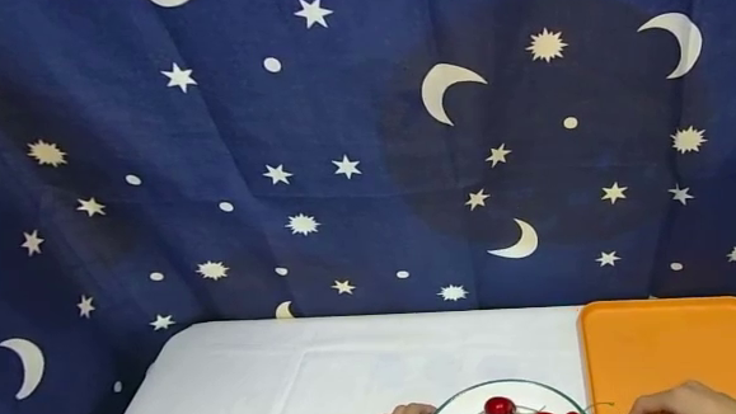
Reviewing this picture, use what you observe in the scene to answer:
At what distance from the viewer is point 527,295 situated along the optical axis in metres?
0.726

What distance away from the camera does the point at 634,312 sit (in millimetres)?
674

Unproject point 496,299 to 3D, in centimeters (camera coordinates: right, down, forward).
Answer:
(15.9, 13.1, 74.1)

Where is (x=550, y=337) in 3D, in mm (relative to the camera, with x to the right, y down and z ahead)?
(213, 173, 678)

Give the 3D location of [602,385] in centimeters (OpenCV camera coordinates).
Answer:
(24.6, 21.4, 59.8)

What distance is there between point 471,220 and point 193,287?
365 mm

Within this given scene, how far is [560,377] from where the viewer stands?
24.43 inches

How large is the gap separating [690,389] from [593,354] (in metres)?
0.150

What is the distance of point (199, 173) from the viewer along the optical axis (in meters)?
0.659

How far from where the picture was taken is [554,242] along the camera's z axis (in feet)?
2.183

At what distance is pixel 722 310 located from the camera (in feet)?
2.120

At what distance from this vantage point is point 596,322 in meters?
0.674

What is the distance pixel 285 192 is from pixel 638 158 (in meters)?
0.363

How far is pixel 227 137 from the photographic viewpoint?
61.9cm

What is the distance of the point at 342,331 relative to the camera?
0.779 metres

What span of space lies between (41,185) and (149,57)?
0.735ft

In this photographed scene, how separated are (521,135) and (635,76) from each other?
0.418ft
